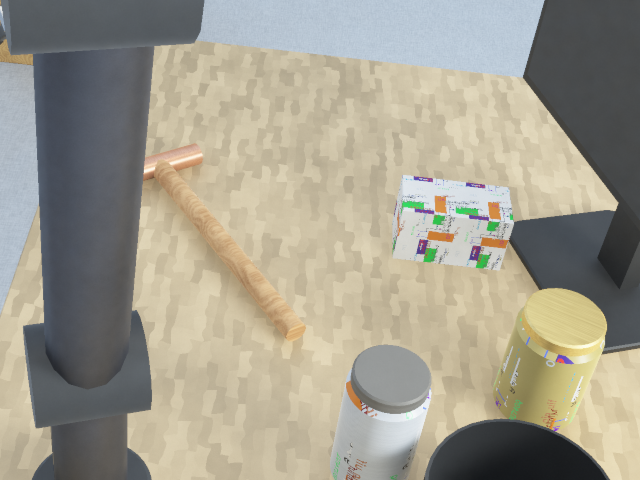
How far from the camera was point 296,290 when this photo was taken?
121.0cm

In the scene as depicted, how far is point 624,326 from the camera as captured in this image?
121.4cm

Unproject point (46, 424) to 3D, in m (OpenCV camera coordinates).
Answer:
(-0.207, 0.140, 0.820)

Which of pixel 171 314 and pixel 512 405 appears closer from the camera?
pixel 512 405

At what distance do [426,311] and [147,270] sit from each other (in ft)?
1.03

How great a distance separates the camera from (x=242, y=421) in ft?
3.49

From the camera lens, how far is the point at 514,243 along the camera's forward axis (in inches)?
51.24

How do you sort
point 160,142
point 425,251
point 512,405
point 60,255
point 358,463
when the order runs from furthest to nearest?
point 160,142, point 425,251, point 512,405, point 358,463, point 60,255

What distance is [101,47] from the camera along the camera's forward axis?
51.6 centimetres

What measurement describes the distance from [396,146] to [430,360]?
0.38 meters

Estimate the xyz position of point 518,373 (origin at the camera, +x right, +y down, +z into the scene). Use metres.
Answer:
(0.194, 0.131, 1.060)

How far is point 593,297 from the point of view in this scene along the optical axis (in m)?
1.24

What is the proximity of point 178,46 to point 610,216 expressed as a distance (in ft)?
2.13

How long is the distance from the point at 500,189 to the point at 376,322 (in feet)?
0.74

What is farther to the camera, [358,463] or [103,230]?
[358,463]

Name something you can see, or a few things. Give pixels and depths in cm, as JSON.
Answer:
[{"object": "box", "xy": [451, 222], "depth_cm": 122.8}]

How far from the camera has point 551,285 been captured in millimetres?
1251

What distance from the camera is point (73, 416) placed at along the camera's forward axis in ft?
2.69
